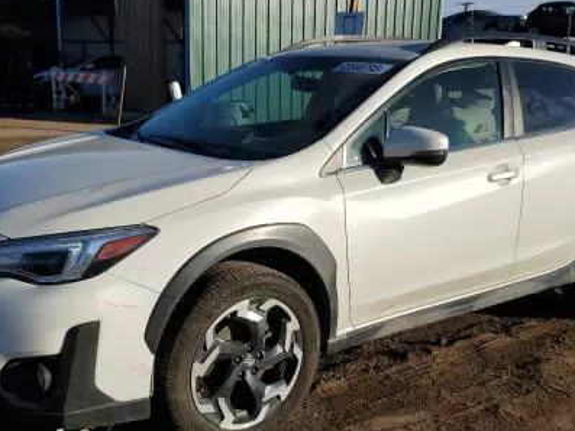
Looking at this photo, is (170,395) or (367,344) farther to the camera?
(367,344)

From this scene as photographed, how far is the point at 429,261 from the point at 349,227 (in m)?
0.56

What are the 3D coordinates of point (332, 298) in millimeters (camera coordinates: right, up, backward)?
(196, -364, -3327)

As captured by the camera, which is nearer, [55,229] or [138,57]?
[55,229]

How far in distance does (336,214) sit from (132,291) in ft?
3.22

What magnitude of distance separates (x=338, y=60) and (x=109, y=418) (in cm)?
226

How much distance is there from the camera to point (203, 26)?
17.1 metres

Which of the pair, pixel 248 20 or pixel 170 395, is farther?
pixel 248 20

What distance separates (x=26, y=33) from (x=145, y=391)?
108 feet

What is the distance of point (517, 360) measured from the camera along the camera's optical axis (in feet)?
13.9

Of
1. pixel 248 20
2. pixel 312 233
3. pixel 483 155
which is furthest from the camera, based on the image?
pixel 248 20

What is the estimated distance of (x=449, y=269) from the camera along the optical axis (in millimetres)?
3792

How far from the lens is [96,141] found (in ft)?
13.4

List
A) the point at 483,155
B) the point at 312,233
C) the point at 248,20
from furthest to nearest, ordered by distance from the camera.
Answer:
the point at 248,20
the point at 483,155
the point at 312,233

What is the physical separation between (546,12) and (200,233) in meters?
28.4

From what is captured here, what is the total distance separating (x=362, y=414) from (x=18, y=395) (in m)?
1.57

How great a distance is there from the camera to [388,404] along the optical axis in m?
3.64

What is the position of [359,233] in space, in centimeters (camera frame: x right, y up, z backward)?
(32, -8, -336)

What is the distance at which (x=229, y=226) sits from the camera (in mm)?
2991

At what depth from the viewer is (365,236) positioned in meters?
3.39

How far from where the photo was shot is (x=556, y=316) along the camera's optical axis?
196 inches

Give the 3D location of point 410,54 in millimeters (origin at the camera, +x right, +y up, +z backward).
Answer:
(629, 822, -3936)

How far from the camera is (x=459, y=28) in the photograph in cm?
3325
